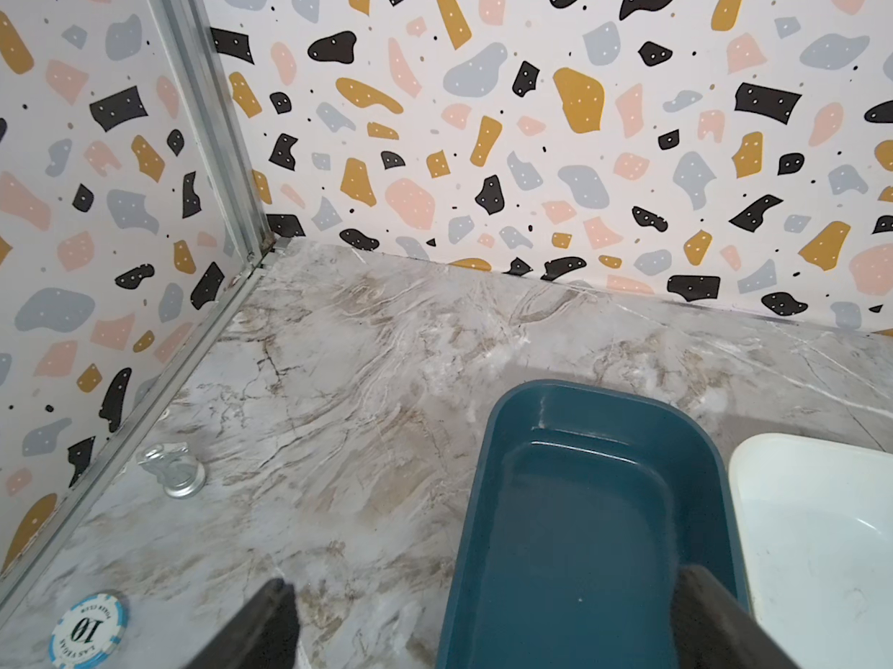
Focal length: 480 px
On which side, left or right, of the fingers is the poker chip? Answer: left
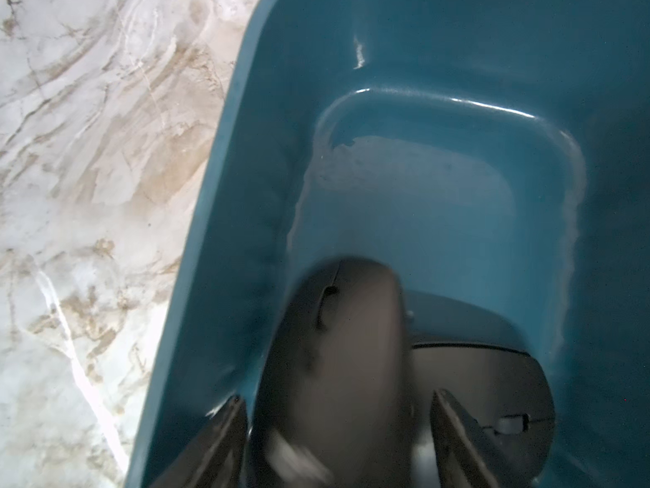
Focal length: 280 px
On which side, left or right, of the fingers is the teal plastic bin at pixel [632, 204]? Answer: right
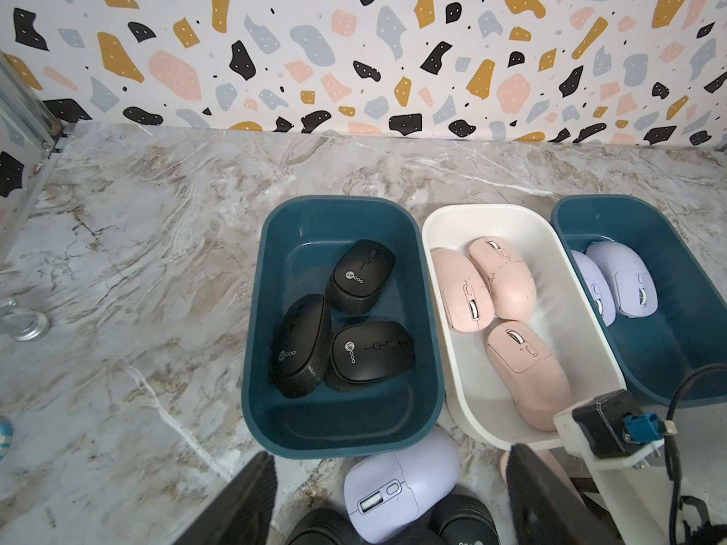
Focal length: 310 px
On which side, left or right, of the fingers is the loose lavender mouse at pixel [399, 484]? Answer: right
